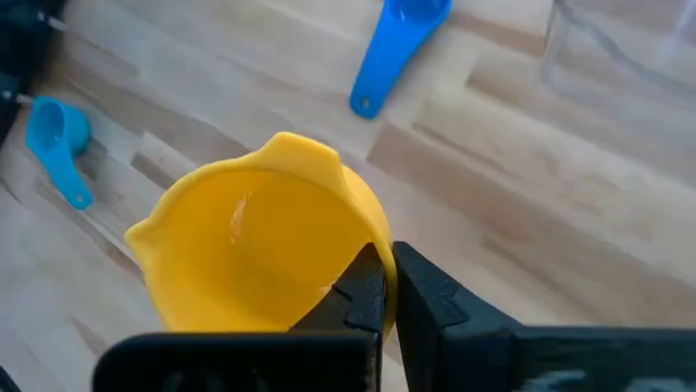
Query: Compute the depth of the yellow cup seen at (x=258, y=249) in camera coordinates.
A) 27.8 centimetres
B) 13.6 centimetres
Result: B
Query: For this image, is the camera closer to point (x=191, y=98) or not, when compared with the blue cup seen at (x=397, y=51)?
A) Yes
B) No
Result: B
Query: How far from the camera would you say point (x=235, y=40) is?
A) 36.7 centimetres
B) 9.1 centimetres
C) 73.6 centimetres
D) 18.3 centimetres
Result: A
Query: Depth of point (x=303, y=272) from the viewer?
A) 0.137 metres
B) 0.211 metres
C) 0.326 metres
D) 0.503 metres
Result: A
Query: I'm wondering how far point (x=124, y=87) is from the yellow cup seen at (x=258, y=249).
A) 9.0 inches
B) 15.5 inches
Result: B
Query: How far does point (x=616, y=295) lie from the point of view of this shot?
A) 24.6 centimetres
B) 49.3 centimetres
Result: A
